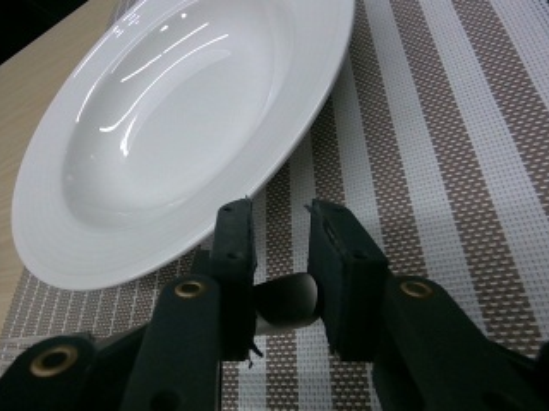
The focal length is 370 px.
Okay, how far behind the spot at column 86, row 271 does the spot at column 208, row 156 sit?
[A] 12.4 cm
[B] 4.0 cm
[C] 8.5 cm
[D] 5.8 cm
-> B
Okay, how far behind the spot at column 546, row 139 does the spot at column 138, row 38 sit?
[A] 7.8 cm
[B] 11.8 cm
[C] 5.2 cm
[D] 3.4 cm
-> B
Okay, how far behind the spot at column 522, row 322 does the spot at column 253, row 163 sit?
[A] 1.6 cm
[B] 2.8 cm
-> B
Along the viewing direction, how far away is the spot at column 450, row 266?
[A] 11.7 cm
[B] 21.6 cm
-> A
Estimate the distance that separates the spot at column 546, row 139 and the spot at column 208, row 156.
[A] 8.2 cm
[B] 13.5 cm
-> B
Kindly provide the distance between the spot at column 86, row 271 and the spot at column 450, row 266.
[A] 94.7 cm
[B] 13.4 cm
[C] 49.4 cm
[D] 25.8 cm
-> B
